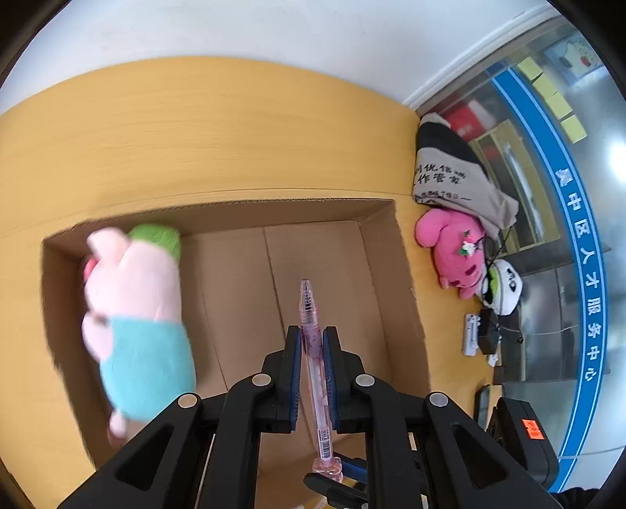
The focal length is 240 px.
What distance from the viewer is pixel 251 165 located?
0.349 metres

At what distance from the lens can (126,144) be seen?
25.4 centimetres

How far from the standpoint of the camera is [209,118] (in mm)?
331

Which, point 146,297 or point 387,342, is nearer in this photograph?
point 146,297

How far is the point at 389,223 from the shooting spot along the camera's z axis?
1.140ft

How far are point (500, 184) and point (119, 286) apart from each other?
0.957 m

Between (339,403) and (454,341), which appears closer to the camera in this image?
(339,403)

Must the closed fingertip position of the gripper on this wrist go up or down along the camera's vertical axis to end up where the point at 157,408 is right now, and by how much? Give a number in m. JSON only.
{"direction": "down", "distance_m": 0.091}

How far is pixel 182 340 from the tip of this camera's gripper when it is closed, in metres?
0.134

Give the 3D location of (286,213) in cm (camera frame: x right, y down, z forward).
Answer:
(-3.3, -6.5, 29.8)

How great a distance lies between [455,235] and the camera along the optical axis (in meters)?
0.439

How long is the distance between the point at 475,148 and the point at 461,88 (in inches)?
9.24

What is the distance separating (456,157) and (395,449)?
0.714 m

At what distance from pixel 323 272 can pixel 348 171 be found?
0.220m

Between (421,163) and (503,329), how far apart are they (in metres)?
0.598

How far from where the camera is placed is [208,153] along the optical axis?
12.57 inches

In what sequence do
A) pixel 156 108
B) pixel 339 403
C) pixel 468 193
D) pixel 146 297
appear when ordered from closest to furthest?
pixel 339 403 < pixel 146 297 < pixel 156 108 < pixel 468 193

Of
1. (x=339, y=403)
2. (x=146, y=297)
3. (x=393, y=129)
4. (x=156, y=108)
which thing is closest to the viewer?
(x=339, y=403)

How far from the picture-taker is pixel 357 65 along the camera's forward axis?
1.606 feet

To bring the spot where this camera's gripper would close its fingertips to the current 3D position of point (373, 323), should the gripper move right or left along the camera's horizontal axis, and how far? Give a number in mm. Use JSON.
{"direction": "right", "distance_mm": 99}

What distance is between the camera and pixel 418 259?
47.9 centimetres

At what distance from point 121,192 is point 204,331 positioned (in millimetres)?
227

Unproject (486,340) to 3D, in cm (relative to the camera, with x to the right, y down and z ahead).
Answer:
(47.5, 20.7, 50.4)

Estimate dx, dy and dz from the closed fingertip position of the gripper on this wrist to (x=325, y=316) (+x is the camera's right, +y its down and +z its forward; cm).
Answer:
(1.9, 4.1, 20.9)

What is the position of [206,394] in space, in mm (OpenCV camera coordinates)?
(-130, 159, 242)

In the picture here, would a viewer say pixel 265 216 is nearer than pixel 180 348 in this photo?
No

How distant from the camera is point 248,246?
0.311 metres
